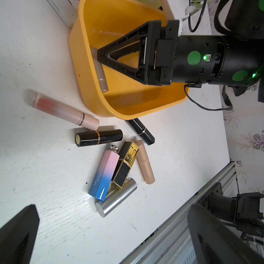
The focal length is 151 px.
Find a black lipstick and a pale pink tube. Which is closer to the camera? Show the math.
Black lipstick: pixel (98, 137), depth: about 22.8 cm
Pale pink tube: pixel (66, 110), depth: about 20.3 cm
Compare the depths: 20.3 < 22.8
Answer: pale pink tube
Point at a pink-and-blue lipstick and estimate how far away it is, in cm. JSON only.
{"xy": [104, 174], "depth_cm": 22.8}
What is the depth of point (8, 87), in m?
0.18
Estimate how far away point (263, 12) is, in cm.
13.8
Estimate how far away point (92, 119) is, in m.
0.23
